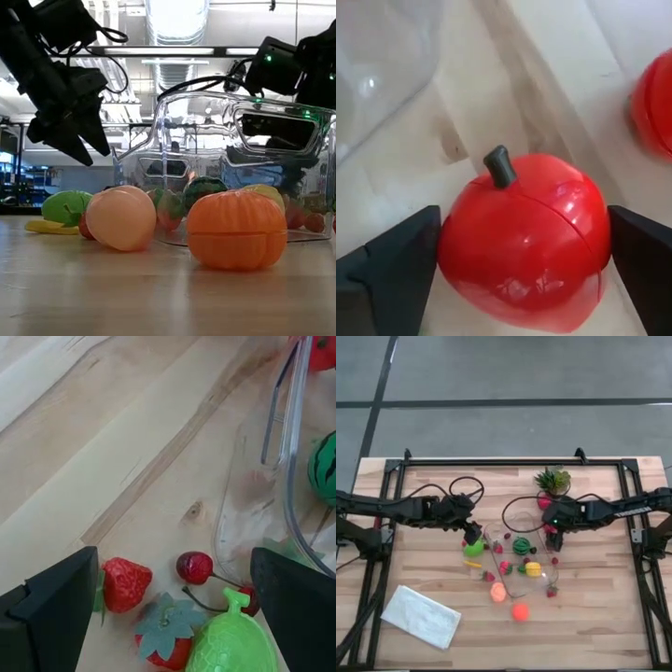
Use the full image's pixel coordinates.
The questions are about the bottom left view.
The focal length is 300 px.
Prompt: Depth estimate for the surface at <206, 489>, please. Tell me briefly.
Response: Approximately 0.229 meters.

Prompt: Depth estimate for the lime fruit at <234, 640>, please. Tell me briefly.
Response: Approximately 0.163 meters.

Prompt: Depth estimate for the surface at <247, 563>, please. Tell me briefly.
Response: Approximately 0.217 meters.

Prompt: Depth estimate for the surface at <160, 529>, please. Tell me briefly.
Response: Approximately 0.211 meters.

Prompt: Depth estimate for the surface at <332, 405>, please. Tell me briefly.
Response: Approximately 0.282 meters.

